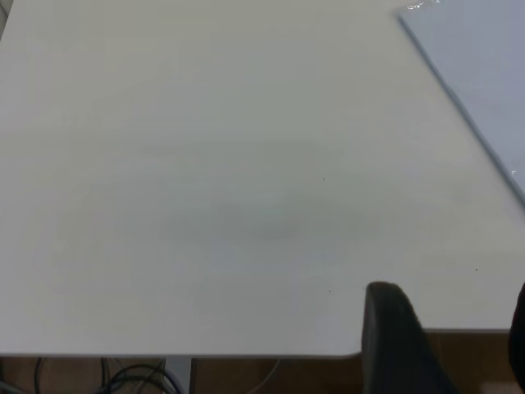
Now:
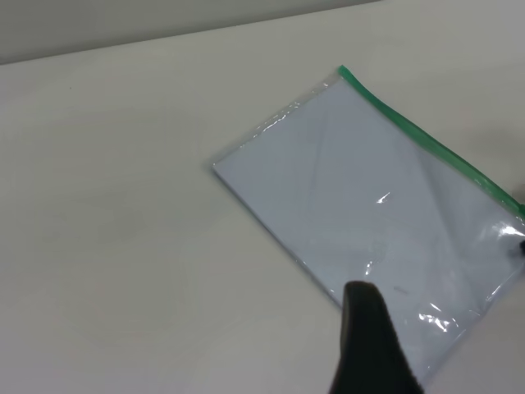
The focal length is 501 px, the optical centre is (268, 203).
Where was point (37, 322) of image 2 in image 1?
[228, 84]
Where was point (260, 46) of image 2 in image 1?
out of view
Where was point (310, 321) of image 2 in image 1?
[448, 143]
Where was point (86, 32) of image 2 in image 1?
out of view
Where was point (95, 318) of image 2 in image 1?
[270, 92]
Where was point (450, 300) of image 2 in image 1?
out of view
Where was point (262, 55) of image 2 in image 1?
out of view
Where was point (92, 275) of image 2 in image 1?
[275, 64]
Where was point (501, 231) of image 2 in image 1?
out of view
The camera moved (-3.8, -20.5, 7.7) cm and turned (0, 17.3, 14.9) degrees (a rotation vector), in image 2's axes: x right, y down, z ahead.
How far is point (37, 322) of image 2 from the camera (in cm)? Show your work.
Match in image 1: (228, 84)
Lens distortion: small
Corrected for the turn = (228, 84) rotated by (0, -17.3, -14.9) degrees = (36, 110)
Shift in y = 110 − 322 = -212 px
Pixels from centre = 110 − 203 = -93 px
Depth = (focal length × move down − pixels from centre × move ahead) ÷ shift = (501 × (-20.5) − (-93) × 7.7) ÷ (-212) = (-10270.5 − (-716.1)) ÷ (-212) = -9554.4 ÷ (-212) = 45.1 cm
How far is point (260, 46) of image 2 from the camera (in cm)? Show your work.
Match in image 1: out of view, so can't triangulate
Depth by eye ≈ 64.6 cm
